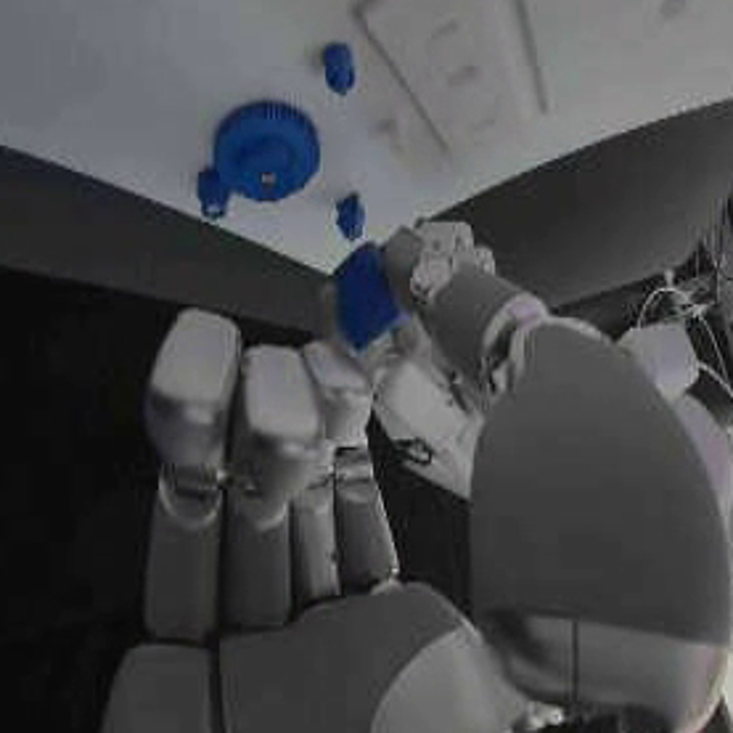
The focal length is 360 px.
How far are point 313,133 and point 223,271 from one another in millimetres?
181

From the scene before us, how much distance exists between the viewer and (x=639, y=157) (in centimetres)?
22.6

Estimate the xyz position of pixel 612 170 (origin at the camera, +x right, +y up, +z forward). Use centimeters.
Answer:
(20.9, 13.9, 24.5)

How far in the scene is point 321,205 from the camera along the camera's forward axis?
258 mm

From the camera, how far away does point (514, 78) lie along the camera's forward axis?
0.160 meters

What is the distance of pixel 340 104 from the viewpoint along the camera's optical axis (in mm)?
177

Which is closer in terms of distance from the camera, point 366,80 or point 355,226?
point 366,80

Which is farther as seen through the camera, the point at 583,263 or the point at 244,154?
the point at 583,263

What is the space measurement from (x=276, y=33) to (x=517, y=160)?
0.592 feet

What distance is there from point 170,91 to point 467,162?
19.0 centimetres

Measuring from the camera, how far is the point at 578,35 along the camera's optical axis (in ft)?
0.439

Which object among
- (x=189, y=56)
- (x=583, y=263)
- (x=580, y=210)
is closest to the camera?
(x=189, y=56)

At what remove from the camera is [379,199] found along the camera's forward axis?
262mm

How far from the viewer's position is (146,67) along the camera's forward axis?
0.127 meters

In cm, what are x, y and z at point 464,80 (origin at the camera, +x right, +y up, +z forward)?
(4.9, 12.1, 16.1)

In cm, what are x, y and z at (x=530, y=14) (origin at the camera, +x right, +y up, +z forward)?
(7.3, 13.5, 12.6)

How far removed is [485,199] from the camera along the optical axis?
0.283 m

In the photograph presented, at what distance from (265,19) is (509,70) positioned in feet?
0.403

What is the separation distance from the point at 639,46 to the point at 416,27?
0.130 m

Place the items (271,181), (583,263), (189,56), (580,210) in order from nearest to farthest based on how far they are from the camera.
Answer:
1. (189,56)
2. (271,181)
3. (580,210)
4. (583,263)

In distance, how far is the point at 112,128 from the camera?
14.9cm
